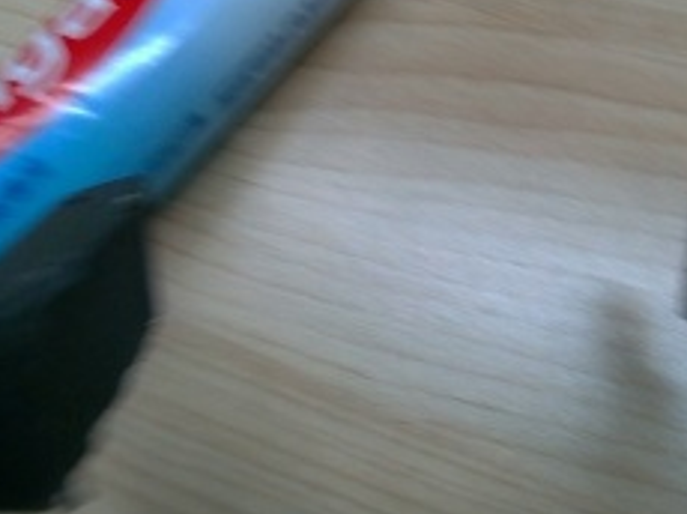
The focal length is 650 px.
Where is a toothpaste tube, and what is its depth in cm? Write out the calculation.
Location: (141, 73)
Edge pixels: (69, 2), (205, 153)
Size in pixels = √((205 - 69)² + (153 - 2)²) = 203 px
Real size ≈ 3.9 cm
Distance from the camera = focal length · real size / size in pixels = 650 · 3.9 / 203 = 12.5 cm
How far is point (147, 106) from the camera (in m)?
0.119
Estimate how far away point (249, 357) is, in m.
0.127
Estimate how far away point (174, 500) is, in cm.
11.8
